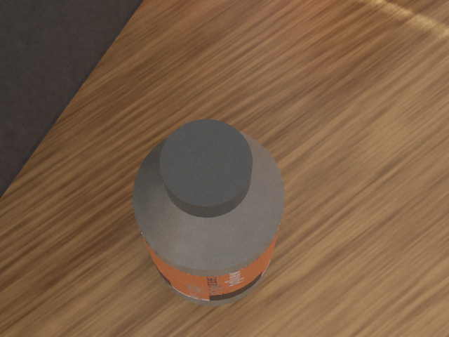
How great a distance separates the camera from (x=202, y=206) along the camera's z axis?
0.744 feet

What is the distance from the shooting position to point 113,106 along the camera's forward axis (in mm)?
363

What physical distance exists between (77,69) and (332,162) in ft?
0.431

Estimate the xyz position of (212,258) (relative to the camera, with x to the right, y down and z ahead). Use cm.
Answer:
(-0.4, 3.1, 25.1)

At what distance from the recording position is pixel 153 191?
0.821ft

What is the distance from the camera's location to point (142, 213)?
25.7 centimetres

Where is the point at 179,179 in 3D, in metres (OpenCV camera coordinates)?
(-0.014, 0.003, 0.229)

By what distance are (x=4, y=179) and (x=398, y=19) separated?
0.216 m

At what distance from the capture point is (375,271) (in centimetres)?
33.5

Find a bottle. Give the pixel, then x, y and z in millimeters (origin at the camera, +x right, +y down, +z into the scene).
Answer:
(209, 210), at (-5, 14, 231)

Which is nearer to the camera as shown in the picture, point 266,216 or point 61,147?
point 266,216

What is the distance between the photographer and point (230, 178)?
229mm

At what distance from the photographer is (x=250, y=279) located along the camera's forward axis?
0.972ft

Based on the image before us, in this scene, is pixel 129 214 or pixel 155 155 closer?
pixel 155 155

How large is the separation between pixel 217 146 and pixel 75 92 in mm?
151

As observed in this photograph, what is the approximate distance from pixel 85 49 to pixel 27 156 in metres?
0.059

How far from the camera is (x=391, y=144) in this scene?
35.6cm

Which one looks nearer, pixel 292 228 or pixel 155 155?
pixel 155 155
